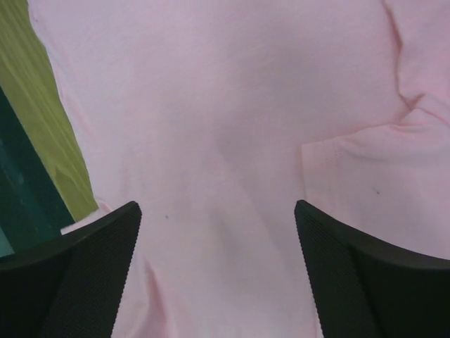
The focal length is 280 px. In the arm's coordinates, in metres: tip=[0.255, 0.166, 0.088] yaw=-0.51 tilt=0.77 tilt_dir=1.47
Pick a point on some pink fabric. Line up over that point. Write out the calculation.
Pink fabric: pixel (194, 100)
Spot straight below the gripper: (253, 180)
Gap right in the picture ≈ -0.048 m
Gap up in the picture ≈ 0.061 m
Picture right, in the arm's axes = (cos(yaw), sin(yaw)) = (cos(-0.51), sin(-0.51)) = (0.873, -0.488)
Picture up, in the arm's axes = (-sin(yaw), cos(yaw)) = (0.488, 0.873)
Move = gap right × picture right + gap up × picture up = -0.048 × (0.873, -0.488) + 0.061 × (0.488, 0.873) = (-0.012, 0.077) m
Goal = tip + move = (0.255, 0.166) + (-0.012, 0.077) = (0.243, 0.243) m
Length of the move = √((-0.012)² + 0.077²) = 0.078 m
Lined up before the move (within 0.02 m)? 0.078 ≥ 0.02, so no
